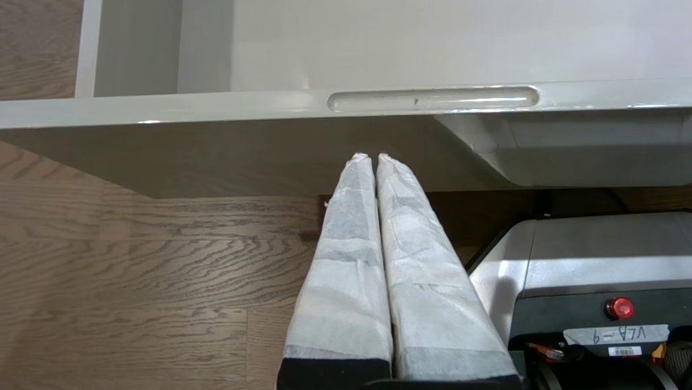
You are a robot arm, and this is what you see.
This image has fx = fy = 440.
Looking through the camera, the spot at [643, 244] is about 59.8 centimetres away.
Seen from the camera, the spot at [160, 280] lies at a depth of 84.5 centimetres.
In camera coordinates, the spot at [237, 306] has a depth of 83.1 centimetres.
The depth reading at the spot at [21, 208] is 89.0 centimetres.
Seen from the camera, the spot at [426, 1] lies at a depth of 51.1 centimetres.
